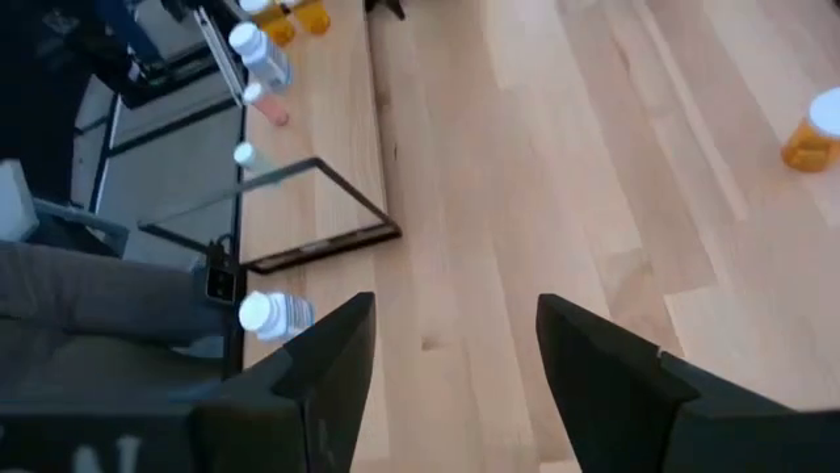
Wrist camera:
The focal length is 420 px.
Q: Relative to the hand, does the small pale-orange medicine bottle seen at [811, 149] fall on the left or right?
(A) left (B) right
A: B
Q: Relative to the hand, does the white cap seen at [823, 116] fall on the left or right?
(A) left (B) right
A: B
Q: Looking down the gripper's axis, how far ahead of the tips is the white cap seen at [823, 116]?
(A) 4.9 inches (B) 9.6 inches
A: B
Q: Suppose you drive the end effector forward by 8.2 inches. Would you still come up short of the small pale-orange medicine bottle seen at [811, 149]?
(A) Yes (B) No
A: A
